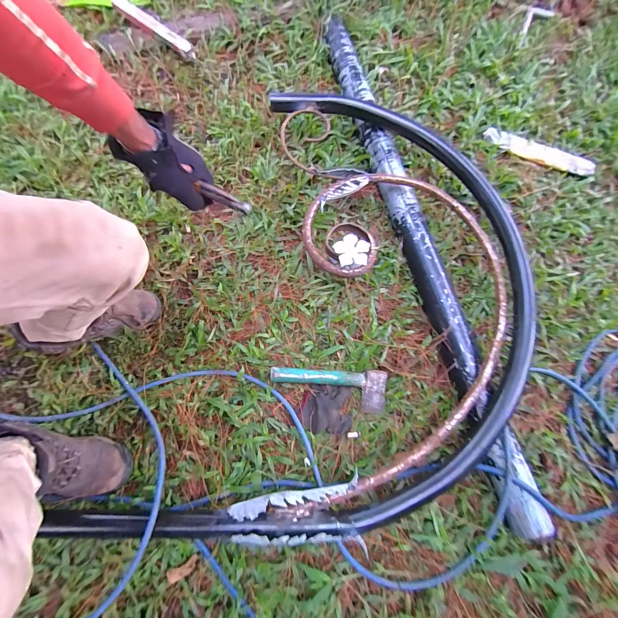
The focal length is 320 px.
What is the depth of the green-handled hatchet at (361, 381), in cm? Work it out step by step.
Endpoints: (270, 379), (386, 383)
Physical span ≈ 25.6 cm
Span in the image = √((386 − 270)² + (383 − 379)²) = 116 px
Depth = focal length × physical span ÷ span in the image = 320 × 25.6 ÷ 116 = 70.6 cm
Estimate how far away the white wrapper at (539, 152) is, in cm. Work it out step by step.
Endpoints: (483, 135), (595, 172)
Physical span ≈ 32.3 cm
Span in the image = √((595 − 483)² + (172 − 135)²) = 118 px
Depth = focal length × physical span ÷ span in the image = 320 × 32.3 ÷ 118 = 87.6 cm
